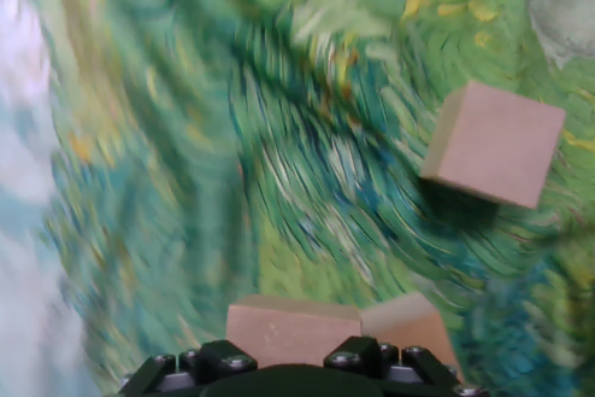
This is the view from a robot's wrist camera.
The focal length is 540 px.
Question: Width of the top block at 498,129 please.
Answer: 6.6 cm

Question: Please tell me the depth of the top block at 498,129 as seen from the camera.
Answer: 30.3 cm

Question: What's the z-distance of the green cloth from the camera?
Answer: 36.3 cm

